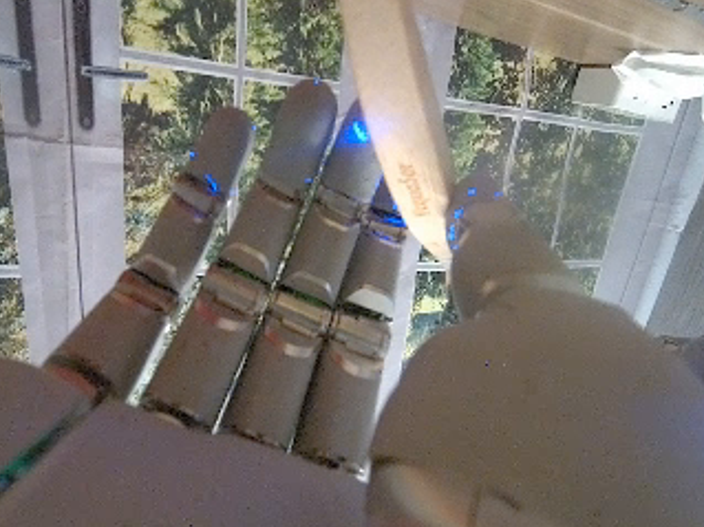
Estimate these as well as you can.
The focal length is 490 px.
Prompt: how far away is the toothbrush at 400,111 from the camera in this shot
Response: It's 0.111 meters away.

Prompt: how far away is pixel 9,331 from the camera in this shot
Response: It's 0.479 meters away.

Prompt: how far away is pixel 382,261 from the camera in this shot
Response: It's 0.129 meters away.

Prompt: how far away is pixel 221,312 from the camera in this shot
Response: It's 0.111 meters away.

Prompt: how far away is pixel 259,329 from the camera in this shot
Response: It's 0.116 meters away.

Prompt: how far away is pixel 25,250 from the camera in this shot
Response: It's 0.465 meters away.

